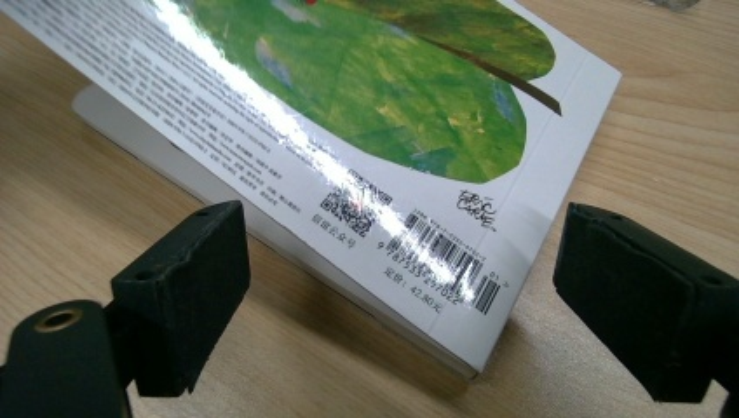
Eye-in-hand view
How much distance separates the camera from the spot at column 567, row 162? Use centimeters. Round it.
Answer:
Close to 12 centimeters.
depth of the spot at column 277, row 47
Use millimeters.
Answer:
I'd estimate 117 millimeters.
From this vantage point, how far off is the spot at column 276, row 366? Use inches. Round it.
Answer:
I'd estimate 4 inches.
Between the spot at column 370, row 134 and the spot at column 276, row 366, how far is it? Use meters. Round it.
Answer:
0.07 meters or so.
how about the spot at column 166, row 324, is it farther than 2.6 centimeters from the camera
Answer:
yes
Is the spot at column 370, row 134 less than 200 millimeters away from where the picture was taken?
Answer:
yes
